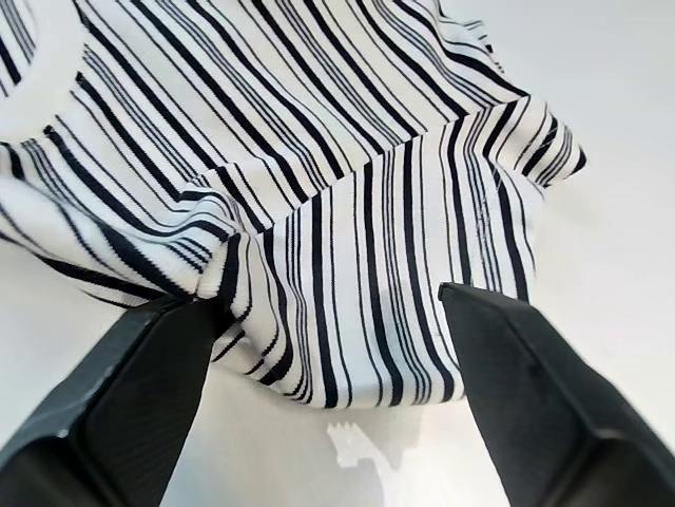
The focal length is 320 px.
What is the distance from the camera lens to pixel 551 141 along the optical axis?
0.165 meters

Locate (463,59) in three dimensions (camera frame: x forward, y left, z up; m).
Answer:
(0.184, -0.073, 0.122)

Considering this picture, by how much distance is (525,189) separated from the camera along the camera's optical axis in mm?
161

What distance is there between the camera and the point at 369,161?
0.154 m

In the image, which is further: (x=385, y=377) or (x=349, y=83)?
(x=349, y=83)

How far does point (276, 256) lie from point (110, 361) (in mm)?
75

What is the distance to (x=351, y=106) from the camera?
16.5 cm

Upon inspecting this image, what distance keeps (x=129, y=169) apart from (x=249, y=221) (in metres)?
0.051

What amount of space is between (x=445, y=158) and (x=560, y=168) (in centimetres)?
6.6

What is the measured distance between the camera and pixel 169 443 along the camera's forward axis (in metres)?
0.070

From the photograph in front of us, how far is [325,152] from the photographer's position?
5.93 inches

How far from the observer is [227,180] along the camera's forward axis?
13.4 cm

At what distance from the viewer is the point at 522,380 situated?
62 millimetres

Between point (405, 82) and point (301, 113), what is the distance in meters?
0.063

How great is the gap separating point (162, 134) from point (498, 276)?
15.8 cm

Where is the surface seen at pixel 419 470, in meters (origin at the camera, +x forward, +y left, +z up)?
(0.117, -0.030, -0.072)

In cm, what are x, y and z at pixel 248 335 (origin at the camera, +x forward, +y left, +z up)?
(10.0, 2.7, -1.9)

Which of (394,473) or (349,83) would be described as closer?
(394,473)

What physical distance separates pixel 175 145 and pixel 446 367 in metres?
0.144

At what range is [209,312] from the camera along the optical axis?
0.082m

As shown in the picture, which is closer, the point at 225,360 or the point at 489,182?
the point at 225,360
